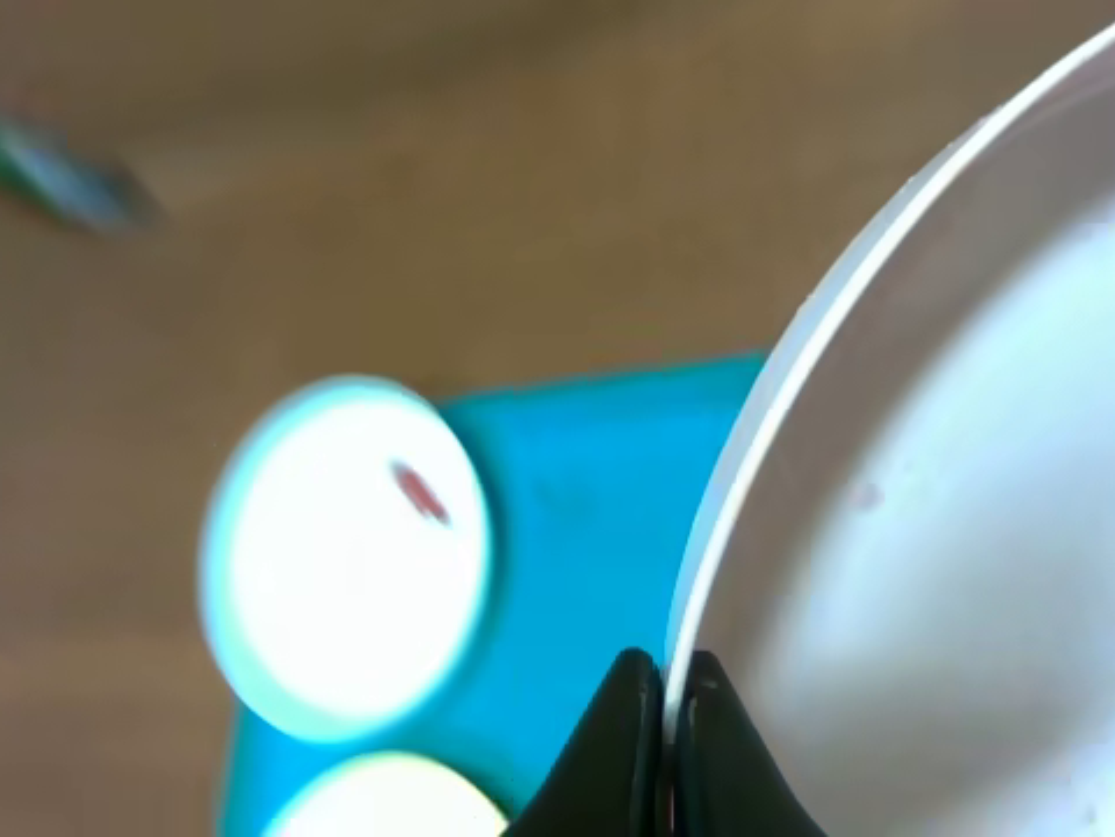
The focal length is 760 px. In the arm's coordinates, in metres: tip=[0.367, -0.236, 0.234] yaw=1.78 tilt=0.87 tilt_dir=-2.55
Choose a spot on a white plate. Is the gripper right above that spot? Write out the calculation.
White plate: pixel (1081, 466)
Going straight down, the gripper lands at: (897, 687)
Error right in the picture ≈ 0.054 m
Error up in the picture ≈ 0.031 m
Picture right, in the arm's axes = (cos(yaw), sin(yaw)) = (cos(1.78), sin(1.78)) = (-0.208, 0.978)
Picture up, in the arm's axes = (-sin(yaw), cos(yaw)) = (-0.978, -0.208)
Move = error right × picture right + error up × picture up = 0.054 × (-0.208, 0.978) + 0.031 × (-0.978, -0.208) = (-0.042, 0.046) m
Target = tip + move = (0.367, -0.236) + (-0.042, 0.046) = (0.325, -0.190) m
Length of the move = √((-0.042)² + 0.046²) = 0.062 m
Lined up (within 0.02 m)? 0.062 ≥ 0.02, so no
